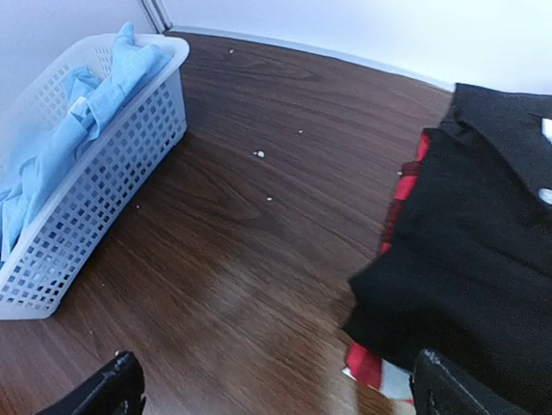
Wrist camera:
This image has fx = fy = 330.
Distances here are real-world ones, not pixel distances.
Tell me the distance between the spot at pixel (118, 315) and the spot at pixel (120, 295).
Just about 1.9 centimeters.
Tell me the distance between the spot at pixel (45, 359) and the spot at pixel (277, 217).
Just about 28.6 centimeters.
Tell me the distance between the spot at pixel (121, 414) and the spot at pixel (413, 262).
Just about 14.7 centimeters.
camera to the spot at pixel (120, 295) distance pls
Roughly 27.9 centimeters from the viewpoint.
